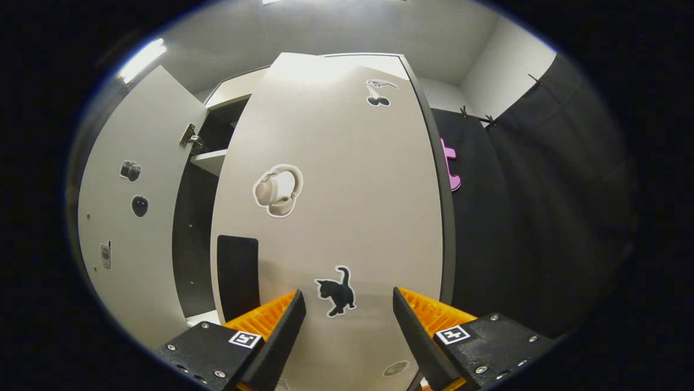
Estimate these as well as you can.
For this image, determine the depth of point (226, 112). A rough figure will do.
approx. 39 cm

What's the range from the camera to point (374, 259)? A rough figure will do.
approx. 20 cm

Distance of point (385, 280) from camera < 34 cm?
yes

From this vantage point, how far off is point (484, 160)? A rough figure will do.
approx. 72 cm

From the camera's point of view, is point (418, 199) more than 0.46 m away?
no

